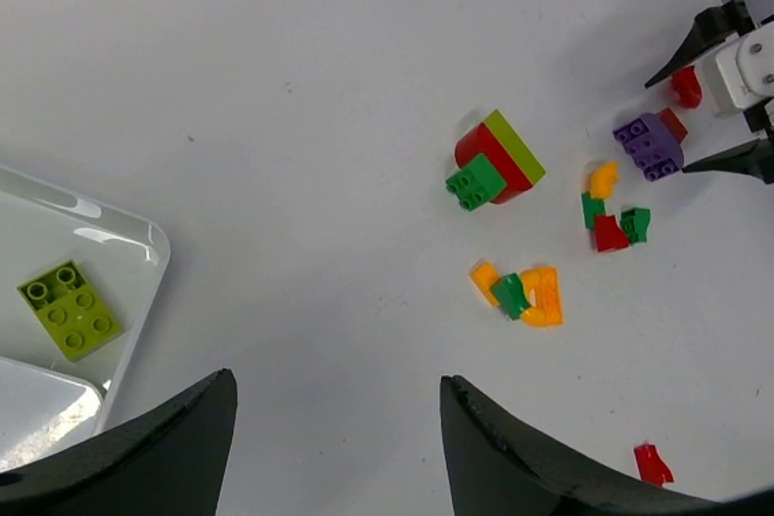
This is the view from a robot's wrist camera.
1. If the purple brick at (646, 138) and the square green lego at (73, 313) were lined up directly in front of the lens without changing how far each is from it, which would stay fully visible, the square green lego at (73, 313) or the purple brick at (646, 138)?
The square green lego
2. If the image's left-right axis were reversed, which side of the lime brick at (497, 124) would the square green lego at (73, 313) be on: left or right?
Right
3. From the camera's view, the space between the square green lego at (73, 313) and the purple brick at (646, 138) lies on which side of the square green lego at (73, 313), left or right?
Right
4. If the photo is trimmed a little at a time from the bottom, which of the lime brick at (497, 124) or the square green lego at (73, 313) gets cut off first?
The square green lego
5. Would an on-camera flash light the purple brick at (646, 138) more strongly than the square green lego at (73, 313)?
No
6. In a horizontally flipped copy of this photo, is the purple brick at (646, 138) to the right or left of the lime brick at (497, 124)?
Left
